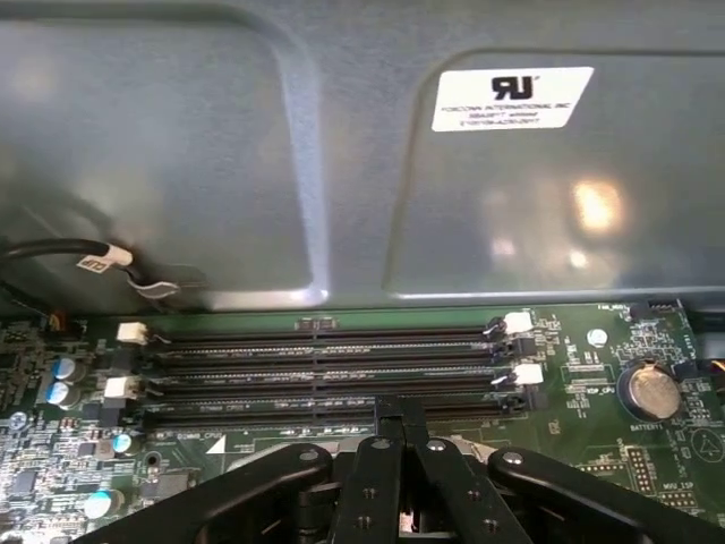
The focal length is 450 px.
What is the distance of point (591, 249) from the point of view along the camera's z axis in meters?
0.15

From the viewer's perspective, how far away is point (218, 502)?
8.6cm

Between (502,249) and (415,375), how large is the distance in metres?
0.06

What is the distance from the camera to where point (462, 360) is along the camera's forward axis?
7.05 inches

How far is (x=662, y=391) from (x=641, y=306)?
39 mm

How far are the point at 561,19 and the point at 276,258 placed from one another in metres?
0.11

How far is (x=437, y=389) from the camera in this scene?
175 millimetres

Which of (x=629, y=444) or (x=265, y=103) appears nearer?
(x=265, y=103)

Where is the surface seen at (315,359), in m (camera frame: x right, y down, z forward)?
(-0.019, 0.033, 0.178)

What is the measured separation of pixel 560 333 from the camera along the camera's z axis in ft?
0.62

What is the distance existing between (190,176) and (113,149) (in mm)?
18

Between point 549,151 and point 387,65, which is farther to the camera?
point 549,151

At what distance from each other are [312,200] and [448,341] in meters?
0.09

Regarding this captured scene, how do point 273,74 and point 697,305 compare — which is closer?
point 273,74

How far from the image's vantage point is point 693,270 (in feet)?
0.57

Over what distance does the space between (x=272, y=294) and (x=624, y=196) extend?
0.13 meters

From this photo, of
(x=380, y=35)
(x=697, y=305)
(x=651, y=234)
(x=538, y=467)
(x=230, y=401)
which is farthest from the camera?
(x=697, y=305)

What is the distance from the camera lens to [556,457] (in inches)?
6.60

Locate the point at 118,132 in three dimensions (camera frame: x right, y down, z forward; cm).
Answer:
(-5.5, -3.3, 9.9)

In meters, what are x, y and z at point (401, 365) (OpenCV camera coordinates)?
(0.015, 0.035, 0.178)

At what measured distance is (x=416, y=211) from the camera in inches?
5.03

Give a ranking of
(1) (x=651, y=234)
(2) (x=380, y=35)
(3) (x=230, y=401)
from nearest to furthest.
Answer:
1. (2) (x=380, y=35)
2. (1) (x=651, y=234)
3. (3) (x=230, y=401)

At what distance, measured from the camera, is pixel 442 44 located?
0.08 meters
